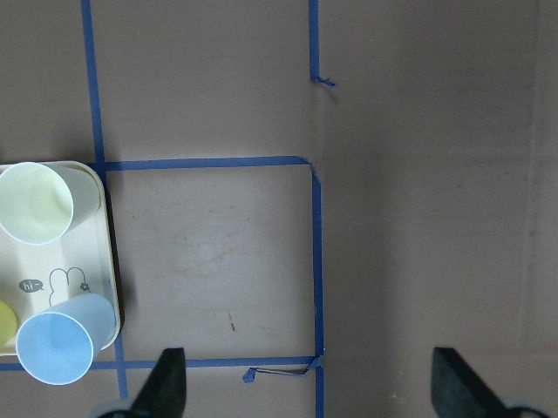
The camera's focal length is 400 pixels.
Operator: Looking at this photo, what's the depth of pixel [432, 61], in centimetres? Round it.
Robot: It's 43 cm away.
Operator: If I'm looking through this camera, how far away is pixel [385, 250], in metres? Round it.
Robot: 0.46 m from the camera.
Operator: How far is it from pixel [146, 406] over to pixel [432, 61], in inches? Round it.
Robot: Just about 17 in.
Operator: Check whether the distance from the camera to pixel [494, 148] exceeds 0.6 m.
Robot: No.
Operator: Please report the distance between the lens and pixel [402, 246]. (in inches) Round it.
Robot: Somewhere near 18 in.
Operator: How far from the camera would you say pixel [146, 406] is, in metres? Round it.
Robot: I'd say 0.11 m.
